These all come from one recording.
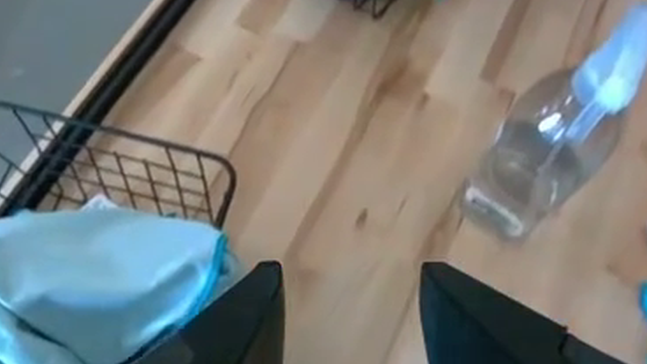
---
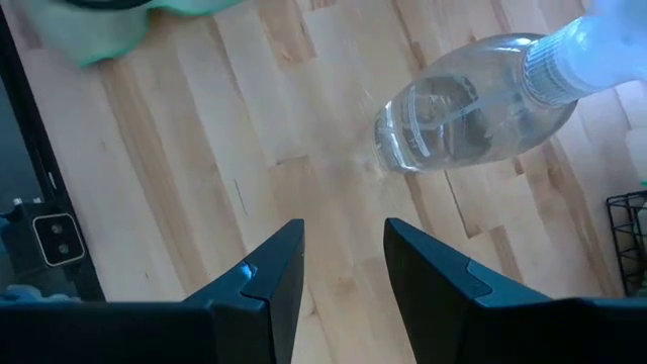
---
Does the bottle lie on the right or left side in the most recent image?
right
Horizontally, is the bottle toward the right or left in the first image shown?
right
